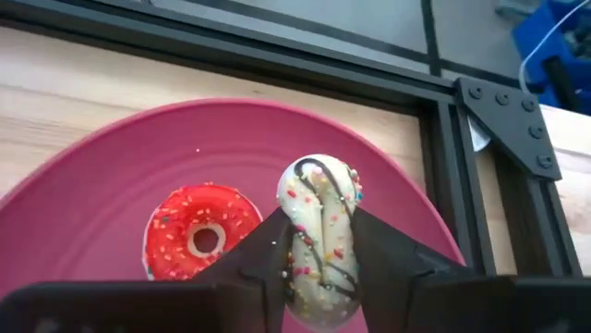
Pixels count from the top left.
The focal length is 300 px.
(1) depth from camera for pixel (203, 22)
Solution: It's 168mm away.
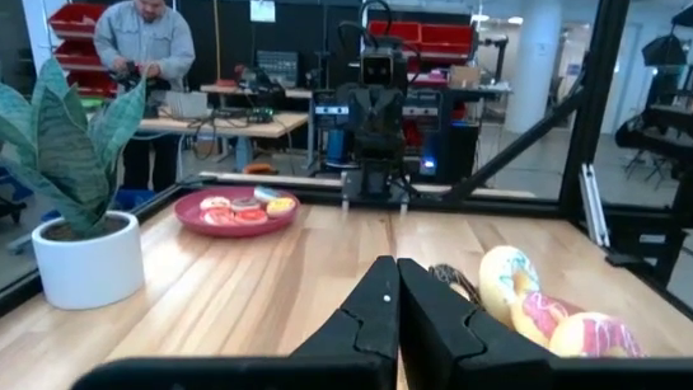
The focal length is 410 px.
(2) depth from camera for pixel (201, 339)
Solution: It's 386mm away.
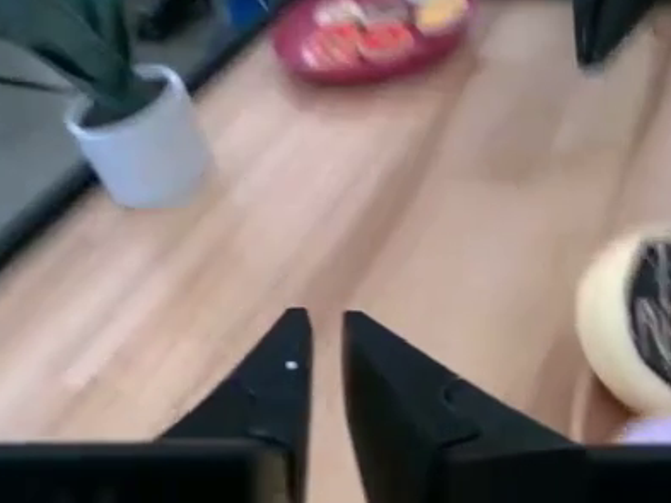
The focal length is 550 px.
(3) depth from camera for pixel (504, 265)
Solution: It's 332mm away.
